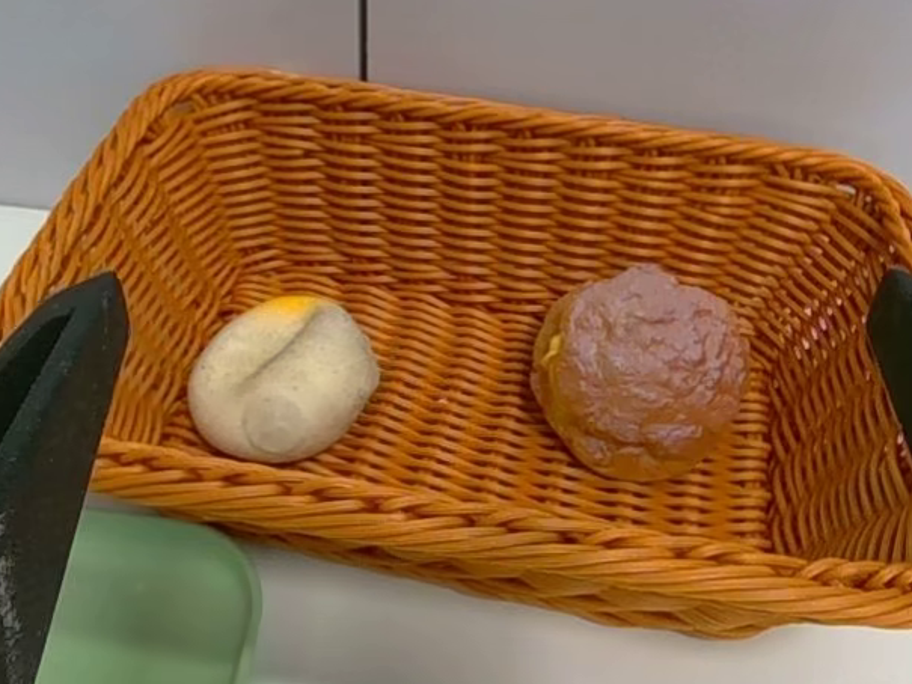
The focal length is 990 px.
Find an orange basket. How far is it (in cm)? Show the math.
Location: (419, 205)
Edges: (446, 584), (515, 106)
Apparent span = √((515 − 446)² + (584 − 106)²) = 483 px
Actual span ≈ 17.9 cm
Depth = focal length × actual span ÷ apparent span = 990 × 17.9 ÷ 483 = 36.7 cm
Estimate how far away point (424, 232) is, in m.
0.405
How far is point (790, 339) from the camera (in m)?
0.381
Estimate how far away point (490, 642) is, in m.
0.335
